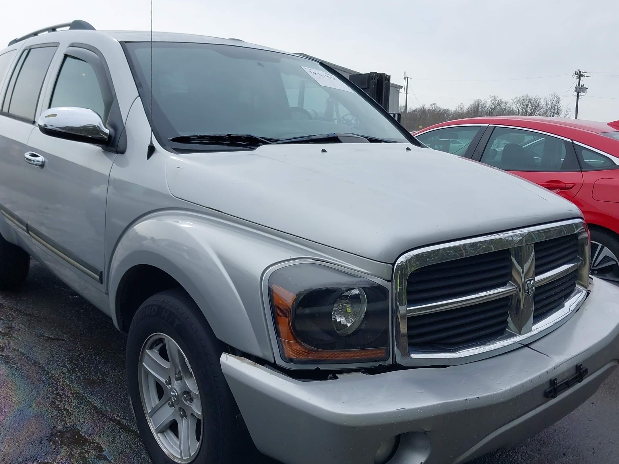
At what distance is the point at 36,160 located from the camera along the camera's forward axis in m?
3.16

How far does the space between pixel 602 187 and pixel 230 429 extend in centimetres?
370

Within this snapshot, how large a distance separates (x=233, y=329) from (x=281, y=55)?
2.20 m

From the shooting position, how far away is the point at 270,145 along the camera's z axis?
2.45 metres

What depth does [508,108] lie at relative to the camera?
39073 millimetres

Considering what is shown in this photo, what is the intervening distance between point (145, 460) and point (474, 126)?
4304 millimetres

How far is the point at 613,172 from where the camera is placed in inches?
170

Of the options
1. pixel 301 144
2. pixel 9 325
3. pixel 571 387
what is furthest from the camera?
pixel 9 325

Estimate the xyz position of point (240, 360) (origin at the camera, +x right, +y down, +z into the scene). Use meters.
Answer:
(-0.22, 0.41, 1.77)

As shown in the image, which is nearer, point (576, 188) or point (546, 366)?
point (546, 366)

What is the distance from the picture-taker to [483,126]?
535 centimetres

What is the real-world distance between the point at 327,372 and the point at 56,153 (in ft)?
6.87

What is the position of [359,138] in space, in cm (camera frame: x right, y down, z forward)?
(26, -48, 285)

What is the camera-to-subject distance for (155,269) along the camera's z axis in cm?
230

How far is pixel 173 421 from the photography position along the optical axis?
7.34ft

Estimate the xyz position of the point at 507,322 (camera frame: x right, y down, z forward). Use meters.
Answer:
(0.70, 0.32, 1.98)

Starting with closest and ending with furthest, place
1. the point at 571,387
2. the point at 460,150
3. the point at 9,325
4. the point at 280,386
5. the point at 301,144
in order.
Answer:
the point at 280,386 → the point at 571,387 → the point at 301,144 → the point at 9,325 → the point at 460,150

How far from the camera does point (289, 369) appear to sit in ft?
5.55

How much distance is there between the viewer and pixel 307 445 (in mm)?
1624

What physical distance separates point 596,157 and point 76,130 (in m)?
3.92

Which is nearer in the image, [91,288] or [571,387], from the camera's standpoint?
[571,387]

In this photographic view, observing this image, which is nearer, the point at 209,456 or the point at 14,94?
the point at 209,456

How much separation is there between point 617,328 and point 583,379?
1.17 ft
